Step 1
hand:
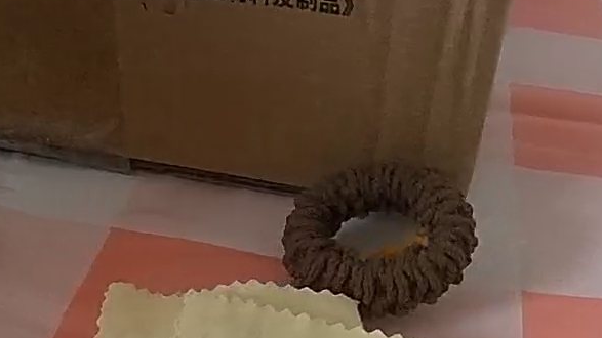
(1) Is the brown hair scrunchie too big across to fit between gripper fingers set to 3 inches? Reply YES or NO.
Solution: NO
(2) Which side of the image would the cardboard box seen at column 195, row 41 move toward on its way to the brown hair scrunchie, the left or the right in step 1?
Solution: Right
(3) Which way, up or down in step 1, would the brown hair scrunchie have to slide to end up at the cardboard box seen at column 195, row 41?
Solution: Up
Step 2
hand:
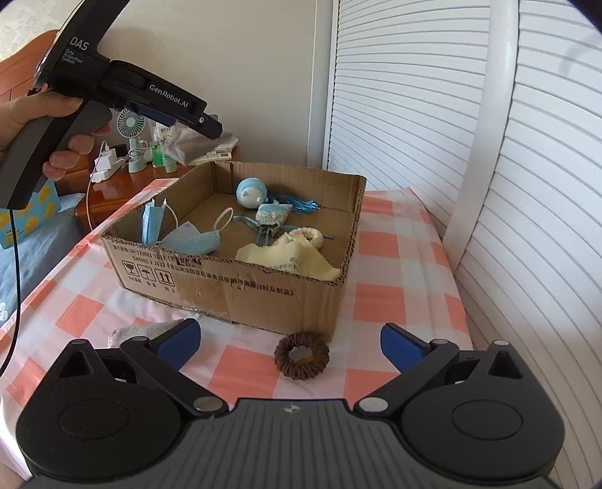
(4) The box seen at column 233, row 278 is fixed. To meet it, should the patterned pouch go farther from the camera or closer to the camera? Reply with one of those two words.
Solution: Closer
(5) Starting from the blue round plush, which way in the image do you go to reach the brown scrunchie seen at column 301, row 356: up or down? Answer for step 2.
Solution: Down
